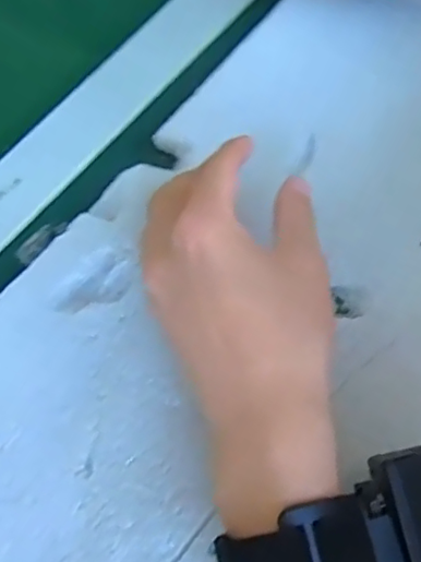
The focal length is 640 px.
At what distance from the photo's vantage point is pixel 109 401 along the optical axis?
0.299 metres

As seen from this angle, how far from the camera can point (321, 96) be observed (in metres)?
0.357

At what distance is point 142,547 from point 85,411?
6.4cm

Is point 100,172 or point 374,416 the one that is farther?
point 100,172

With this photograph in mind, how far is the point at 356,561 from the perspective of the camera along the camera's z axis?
0.212 meters

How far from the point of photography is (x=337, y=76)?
0.363m

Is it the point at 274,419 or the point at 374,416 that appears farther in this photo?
the point at 374,416

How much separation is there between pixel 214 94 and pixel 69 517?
0.231 meters

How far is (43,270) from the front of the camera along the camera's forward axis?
0.326 m

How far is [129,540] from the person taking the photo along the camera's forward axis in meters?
0.275

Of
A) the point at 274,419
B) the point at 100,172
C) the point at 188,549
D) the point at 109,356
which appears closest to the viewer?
the point at 274,419

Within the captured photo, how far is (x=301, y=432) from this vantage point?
0.225 m

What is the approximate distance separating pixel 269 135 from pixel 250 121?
14mm

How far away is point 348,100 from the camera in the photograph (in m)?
0.356

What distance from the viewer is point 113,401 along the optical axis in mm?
299

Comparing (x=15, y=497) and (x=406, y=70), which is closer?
(x=15, y=497)

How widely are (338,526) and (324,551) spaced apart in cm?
1.1

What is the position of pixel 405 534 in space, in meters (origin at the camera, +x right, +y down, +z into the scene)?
(0.072, 0.092, 0.235)

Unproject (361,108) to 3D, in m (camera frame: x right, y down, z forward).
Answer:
(0.085, -0.097, 0.356)

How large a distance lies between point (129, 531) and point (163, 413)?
52 millimetres

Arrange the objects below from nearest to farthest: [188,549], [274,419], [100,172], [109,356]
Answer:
[274,419], [188,549], [109,356], [100,172]

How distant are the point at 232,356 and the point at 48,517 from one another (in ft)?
0.375

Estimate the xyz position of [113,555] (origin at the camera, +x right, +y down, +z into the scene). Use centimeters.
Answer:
(-4.0, 11.4, 27.3)
